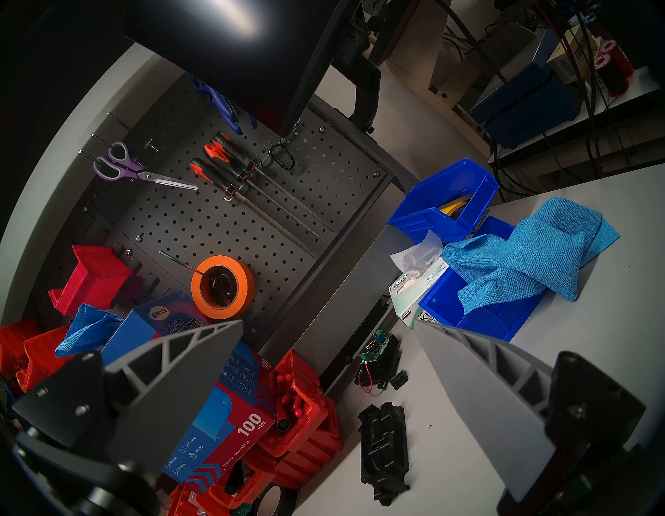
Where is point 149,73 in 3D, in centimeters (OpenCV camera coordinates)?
(-39.6, -40.5, 46.4)

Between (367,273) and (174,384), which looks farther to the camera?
(367,273)

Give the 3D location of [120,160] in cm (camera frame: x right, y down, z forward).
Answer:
(-37.1, -17.1, 39.5)

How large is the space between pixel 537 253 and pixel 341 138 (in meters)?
0.440

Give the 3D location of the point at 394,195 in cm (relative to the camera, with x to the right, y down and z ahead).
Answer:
(16.3, -14.8, 61.3)

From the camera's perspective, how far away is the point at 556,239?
0.232m

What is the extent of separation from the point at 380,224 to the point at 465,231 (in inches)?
10.87

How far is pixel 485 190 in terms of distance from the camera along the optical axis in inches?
13.76

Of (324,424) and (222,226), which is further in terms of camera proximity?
(222,226)

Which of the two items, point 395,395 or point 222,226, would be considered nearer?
point 395,395

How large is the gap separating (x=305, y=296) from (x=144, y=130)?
0.505m

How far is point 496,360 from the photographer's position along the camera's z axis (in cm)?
6.2

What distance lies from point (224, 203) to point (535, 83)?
66.8 centimetres

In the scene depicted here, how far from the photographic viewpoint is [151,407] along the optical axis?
5.7 centimetres

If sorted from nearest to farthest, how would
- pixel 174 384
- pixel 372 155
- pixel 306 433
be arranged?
pixel 174 384, pixel 306 433, pixel 372 155

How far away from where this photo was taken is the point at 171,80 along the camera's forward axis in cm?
49.3

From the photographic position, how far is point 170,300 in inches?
16.03

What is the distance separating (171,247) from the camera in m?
0.493

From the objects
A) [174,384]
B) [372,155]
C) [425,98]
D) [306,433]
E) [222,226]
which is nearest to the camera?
[174,384]

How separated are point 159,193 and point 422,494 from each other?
65.2 cm

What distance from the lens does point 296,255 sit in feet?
1.715

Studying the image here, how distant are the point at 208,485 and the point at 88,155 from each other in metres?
0.626

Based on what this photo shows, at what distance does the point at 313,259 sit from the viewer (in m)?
0.526
